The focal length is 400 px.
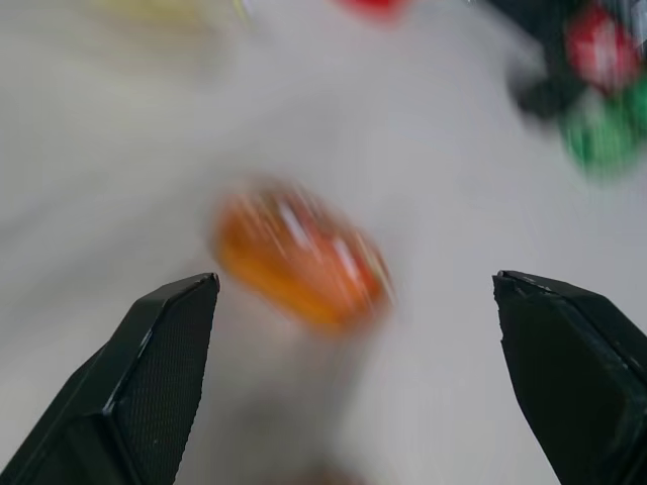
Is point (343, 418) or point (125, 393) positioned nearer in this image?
point (125, 393)

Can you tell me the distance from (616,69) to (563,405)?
397 mm

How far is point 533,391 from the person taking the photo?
8.0 cm

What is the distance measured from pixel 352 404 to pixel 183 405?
106 mm

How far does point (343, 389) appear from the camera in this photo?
0.172m

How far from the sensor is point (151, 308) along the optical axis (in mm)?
73

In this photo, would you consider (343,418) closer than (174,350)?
No

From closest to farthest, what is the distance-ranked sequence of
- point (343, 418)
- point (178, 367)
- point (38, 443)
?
1. point (38, 443)
2. point (178, 367)
3. point (343, 418)

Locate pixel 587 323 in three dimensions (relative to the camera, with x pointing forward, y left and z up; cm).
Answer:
(6.8, -4.6, -1.4)

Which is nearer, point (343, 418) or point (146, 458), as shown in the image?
point (146, 458)

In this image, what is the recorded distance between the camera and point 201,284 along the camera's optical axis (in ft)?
0.306

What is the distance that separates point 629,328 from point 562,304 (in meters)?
0.010

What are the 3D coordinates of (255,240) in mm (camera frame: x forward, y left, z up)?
(166, 27, 2)

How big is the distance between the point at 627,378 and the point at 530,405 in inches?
1.04

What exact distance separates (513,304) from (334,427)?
0.100 m

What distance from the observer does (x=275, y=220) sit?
0.169m

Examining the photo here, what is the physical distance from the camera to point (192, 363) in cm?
8.4

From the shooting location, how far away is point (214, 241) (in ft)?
0.607

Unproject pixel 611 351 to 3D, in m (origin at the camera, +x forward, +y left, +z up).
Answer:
(0.063, -0.047, -0.017)

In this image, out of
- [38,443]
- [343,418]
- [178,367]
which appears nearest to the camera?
[38,443]

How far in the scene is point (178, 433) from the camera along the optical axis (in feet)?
0.245

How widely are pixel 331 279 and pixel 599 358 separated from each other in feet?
0.356

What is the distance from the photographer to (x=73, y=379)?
0.062 meters
